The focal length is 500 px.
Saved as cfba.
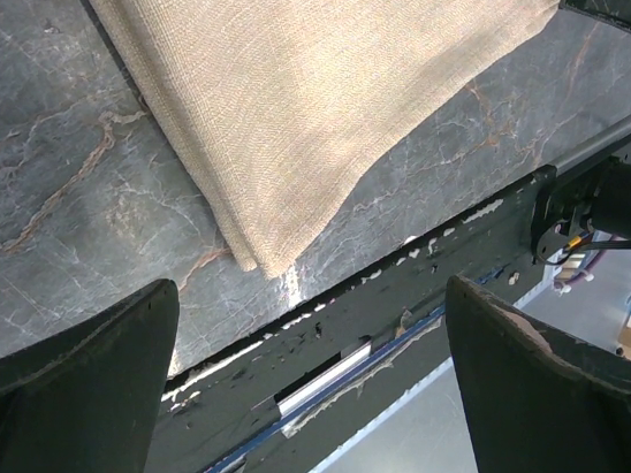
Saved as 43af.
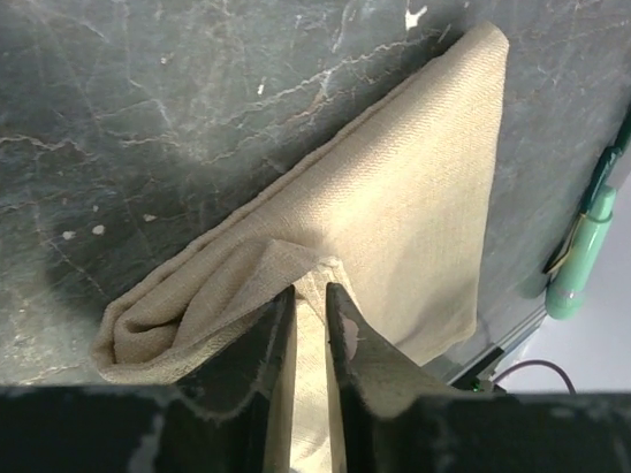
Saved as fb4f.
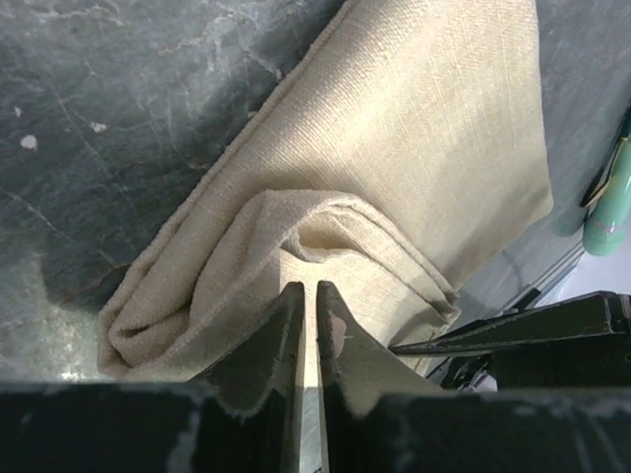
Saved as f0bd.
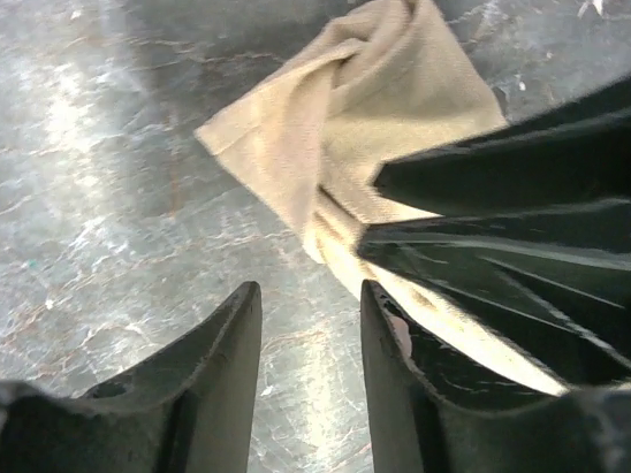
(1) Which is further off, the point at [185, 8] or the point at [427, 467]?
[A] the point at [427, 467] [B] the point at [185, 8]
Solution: B
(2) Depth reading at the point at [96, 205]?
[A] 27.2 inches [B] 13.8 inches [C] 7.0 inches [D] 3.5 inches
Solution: C
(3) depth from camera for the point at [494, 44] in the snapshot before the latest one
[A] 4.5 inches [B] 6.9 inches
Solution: B
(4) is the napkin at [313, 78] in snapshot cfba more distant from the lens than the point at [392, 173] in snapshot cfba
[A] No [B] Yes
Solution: A
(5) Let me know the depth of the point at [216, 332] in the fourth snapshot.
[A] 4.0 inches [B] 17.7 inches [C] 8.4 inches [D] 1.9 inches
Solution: A
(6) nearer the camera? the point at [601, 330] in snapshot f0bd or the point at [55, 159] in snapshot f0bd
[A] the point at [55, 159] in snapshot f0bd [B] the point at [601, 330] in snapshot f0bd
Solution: B
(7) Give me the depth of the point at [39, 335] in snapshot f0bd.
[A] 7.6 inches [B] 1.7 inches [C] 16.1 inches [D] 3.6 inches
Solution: A
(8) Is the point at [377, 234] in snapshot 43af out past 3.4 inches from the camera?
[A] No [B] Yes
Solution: B
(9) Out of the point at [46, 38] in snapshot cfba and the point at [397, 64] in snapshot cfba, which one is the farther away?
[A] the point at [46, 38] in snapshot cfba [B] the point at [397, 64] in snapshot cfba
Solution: B
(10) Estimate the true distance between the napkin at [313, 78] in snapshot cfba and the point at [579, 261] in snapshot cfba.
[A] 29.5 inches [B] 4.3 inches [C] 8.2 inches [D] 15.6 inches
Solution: D
